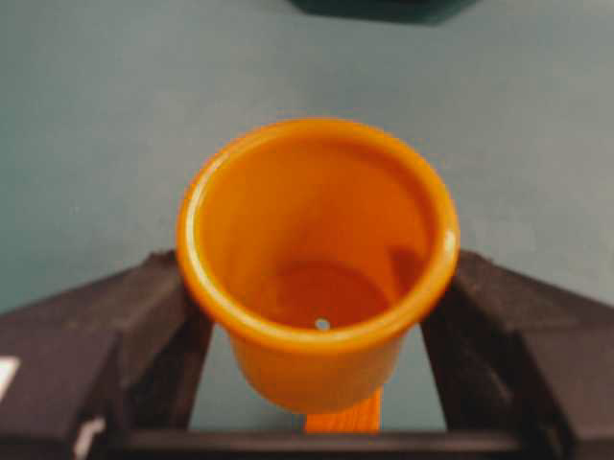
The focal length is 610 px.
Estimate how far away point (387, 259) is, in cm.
14.6
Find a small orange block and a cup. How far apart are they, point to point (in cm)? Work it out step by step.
Small orange block: at (347, 420), depth: about 19.8 cm
Cup: at (317, 241), depth: about 15.5 cm
Gap in the image plane: about 6.0 cm
Depth gap = 19.8 - 15.5 = 4.3 cm
Straight-line distance = sqrt(gap in the image plane^2 + depth gap^2) = sqrt(6.0^2 + 4.3^2) = 7.4 cm
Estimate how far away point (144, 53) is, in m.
0.325
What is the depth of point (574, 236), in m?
0.271
